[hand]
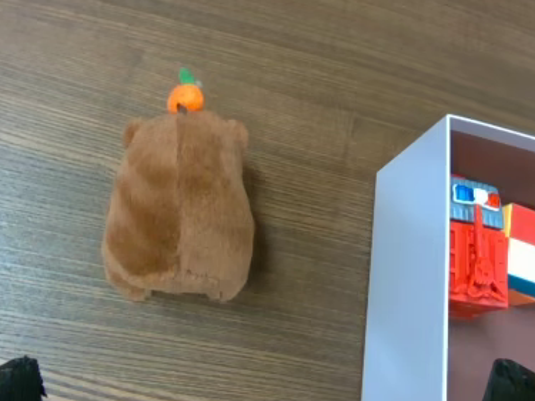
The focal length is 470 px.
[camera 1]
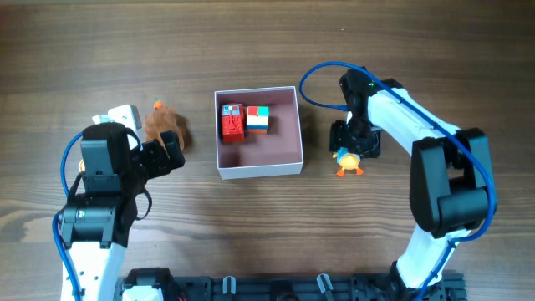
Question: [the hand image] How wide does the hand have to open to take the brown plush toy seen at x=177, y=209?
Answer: around 7 centimetres

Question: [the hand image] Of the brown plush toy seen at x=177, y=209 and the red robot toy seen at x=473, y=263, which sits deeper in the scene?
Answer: the red robot toy

